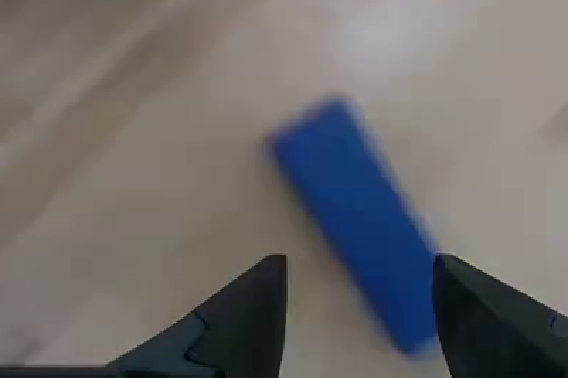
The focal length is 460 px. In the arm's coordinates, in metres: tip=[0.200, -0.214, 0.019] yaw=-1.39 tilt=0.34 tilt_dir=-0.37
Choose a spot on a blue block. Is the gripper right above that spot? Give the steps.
Blue block: at (330, 164)
Going straight down, the gripper lands at: (347, 262)
Offset right in the image ≈ -0.005 m
Offset up in the image ≈ 0.027 m
Image right, in the arm's axes = (cos(yaw), sin(yaw)) = (cos(-1.39), sin(-1.39)) = (0.180, -0.984)
Image up, in the arm's axes = (-sin(yaw), cos(yaw)) = (0.984, 0.180)
Move = offset right * image right + offset up * image up = -0.005 * (0.180, -0.984) + 0.027 * (0.984, 0.180) = (0.026, 0.010) m
Goal = tip + move = (0.200, -0.214) + (0.026, 0.010) = (0.226, -0.204) m
Distance to move = sqrt(0.026^2 + 0.010^2) = 0.028 m
Lined up (within 0.02 m)? 0.028 >= 0.02, so no
